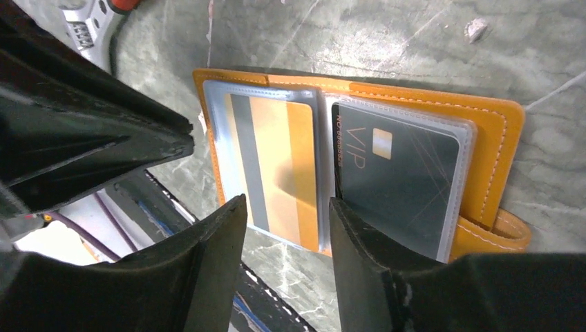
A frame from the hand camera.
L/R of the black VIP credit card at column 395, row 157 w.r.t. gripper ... Right
